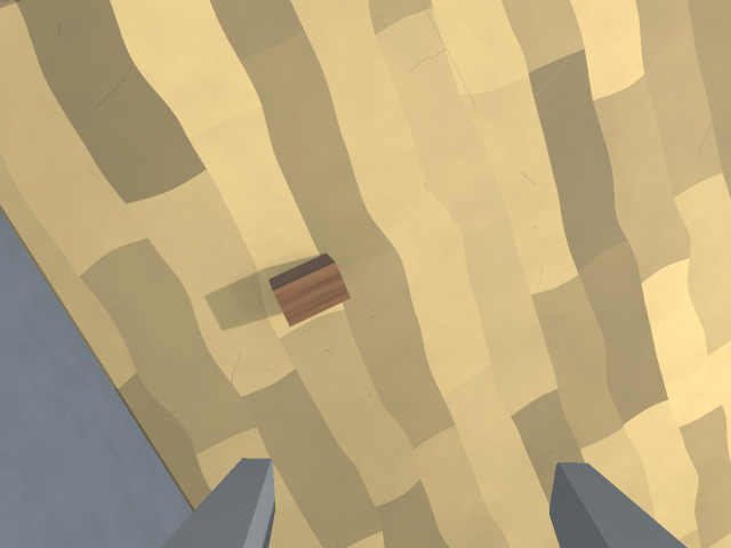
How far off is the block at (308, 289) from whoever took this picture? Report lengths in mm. about 266 mm
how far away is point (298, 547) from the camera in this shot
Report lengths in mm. about 325 mm
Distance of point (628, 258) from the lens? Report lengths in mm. about 337 mm
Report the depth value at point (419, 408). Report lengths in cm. about 32.4 cm
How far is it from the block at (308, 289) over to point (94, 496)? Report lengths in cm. about 79.0 cm
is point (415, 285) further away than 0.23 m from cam yep
